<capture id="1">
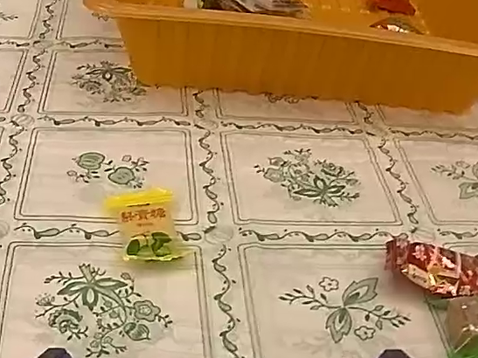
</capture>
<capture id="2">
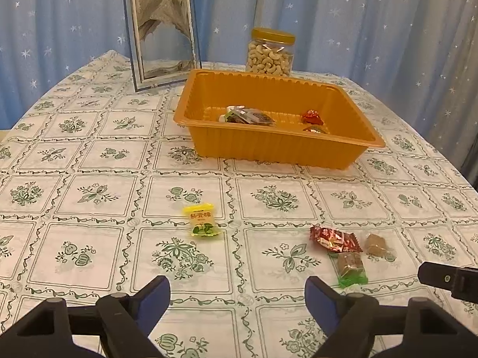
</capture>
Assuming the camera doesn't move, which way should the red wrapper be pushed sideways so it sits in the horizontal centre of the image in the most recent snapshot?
left
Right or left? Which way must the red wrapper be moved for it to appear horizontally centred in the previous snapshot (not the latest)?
left
